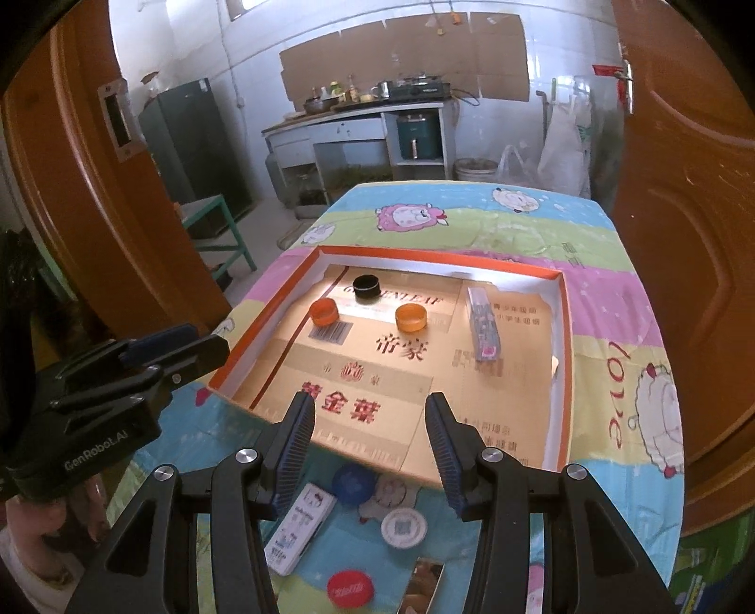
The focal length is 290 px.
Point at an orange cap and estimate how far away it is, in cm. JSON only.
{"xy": [323, 311], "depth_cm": 29.9}
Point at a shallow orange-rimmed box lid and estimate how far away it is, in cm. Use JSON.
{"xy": [564, 325], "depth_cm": 22.4}
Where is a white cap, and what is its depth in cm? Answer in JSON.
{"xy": [404, 527], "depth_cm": 15.5}
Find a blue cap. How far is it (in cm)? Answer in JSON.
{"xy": [354, 481], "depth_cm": 18.3}
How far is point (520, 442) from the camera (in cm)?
18.6
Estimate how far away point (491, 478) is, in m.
0.07
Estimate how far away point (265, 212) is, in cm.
239.6
